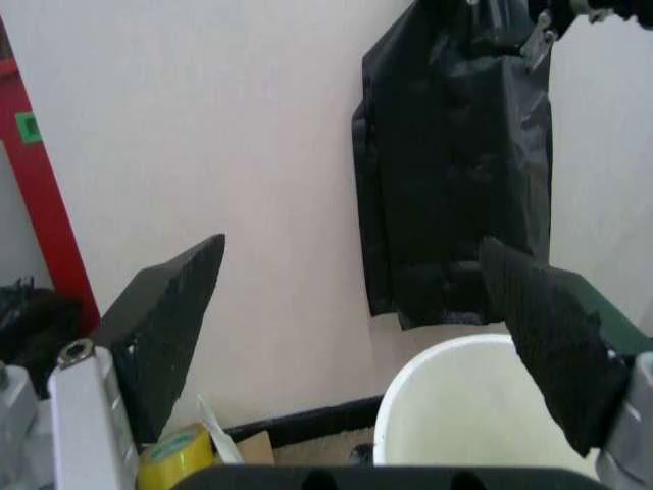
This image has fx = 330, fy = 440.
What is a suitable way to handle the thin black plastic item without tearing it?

Grip it gently and avoid pulling sharply.

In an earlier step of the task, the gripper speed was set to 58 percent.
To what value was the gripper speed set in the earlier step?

The gripper speed was set to 58 percent.

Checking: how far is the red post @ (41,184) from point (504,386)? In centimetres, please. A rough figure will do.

83 cm.

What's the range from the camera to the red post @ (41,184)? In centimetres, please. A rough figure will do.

62 cm.

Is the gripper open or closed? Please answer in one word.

Open

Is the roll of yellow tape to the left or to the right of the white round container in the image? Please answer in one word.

Left

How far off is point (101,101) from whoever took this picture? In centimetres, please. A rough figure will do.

46 cm.

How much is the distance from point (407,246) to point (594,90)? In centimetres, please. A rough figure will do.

35 cm.

